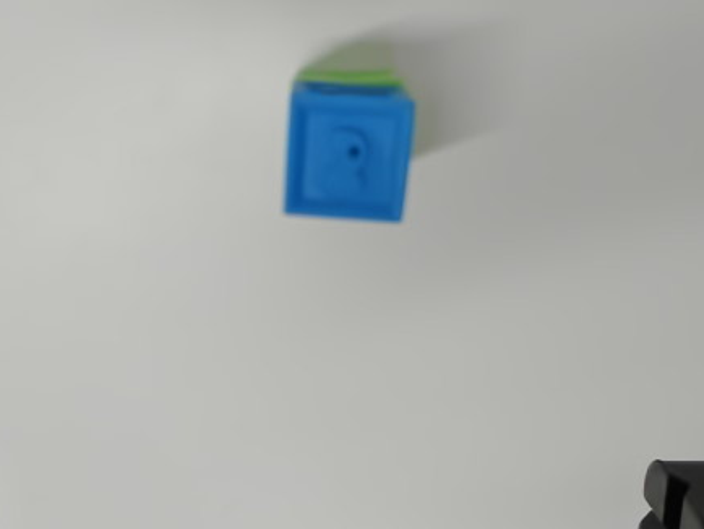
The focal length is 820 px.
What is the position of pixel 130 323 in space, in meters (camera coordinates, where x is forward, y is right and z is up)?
(0.491, -0.133, -0.036)

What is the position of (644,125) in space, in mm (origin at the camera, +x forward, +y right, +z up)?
(458, 161, 77)

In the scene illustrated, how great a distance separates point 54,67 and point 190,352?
181 millimetres

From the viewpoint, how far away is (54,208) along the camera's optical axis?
47.0cm

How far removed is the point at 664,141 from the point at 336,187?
0.21 metres

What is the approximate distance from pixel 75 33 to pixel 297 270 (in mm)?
178

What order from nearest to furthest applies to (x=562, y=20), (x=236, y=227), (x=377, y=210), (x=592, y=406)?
(x=377, y=210) → (x=562, y=20) → (x=236, y=227) → (x=592, y=406)

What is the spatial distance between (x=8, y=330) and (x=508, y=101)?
322mm

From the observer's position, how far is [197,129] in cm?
45.7

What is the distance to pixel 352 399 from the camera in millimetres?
507

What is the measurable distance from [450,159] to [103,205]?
0.20 m

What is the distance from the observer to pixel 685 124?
18.05 inches

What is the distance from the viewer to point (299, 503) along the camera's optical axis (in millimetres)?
528

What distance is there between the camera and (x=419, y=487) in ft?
1.72

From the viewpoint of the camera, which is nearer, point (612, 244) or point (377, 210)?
point (377, 210)

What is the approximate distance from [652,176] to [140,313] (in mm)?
307

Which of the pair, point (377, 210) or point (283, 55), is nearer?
point (377, 210)

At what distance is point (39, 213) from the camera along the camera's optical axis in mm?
471

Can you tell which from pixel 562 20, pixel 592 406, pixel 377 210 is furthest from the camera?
pixel 592 406

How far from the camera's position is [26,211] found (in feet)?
1.54

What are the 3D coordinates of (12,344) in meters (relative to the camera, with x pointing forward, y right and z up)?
(0.495, -0.206, -0.049)

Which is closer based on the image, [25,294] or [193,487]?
[25,294]

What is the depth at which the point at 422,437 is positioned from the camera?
0.51 meters
